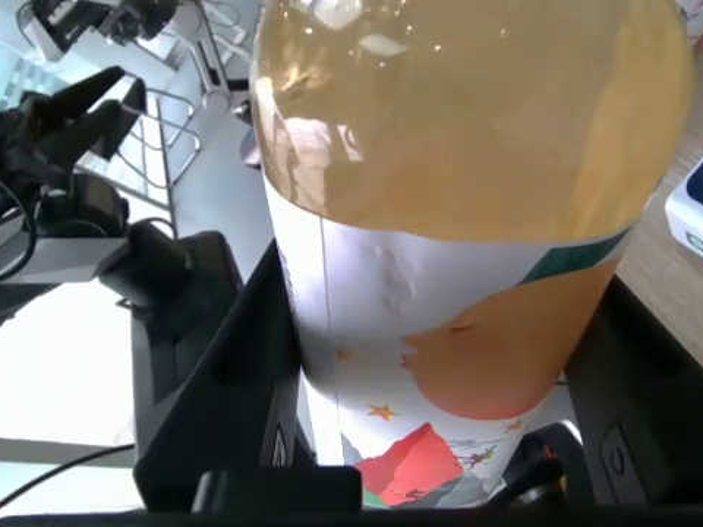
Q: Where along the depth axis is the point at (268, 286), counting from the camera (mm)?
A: approx. 103 mm
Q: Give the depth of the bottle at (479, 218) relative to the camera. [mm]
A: approx. 61 mm
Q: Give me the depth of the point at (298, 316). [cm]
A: approx. 9.0 cm
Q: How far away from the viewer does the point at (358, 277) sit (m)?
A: approx. 0.071 m
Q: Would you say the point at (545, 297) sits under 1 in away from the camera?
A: no
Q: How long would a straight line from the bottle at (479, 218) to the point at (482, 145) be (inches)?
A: approx. 0.4 in
